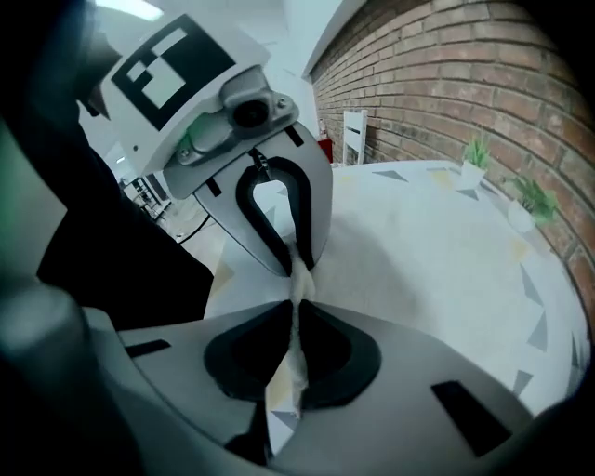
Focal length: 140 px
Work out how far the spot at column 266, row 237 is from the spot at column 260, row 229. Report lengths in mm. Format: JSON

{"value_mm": 8}

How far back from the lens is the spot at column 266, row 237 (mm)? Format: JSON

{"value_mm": 117}

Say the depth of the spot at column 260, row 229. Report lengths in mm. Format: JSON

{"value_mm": 116}

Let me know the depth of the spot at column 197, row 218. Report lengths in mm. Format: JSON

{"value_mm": 2039}

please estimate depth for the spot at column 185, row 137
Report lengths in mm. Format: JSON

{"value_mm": 76}

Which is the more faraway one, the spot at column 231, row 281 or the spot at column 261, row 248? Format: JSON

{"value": "spot at column 231, row 281"}

